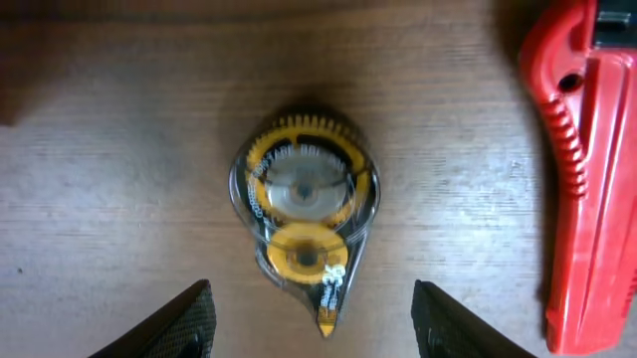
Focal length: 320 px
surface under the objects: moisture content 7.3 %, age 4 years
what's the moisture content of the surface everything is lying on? 7.3 %
How much does the wrist need to advance for the fingertips to be even with the spot at column 303, row 199? Tell me briefly. 0.7 inches ahead.
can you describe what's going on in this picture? a yellow and black object with a clear round part sits in the middle of a brown wooden surface, tapering to a point toward the bottom. a long red tool lies along the right edge, and two dark gripper fingers show at the bottom.
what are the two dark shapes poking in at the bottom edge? they're the tips of the gripper's fingers.
Is the pointing axis of your fingers within 2 inches of the spot at column 303, row 199? Yes
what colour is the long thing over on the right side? mostly red
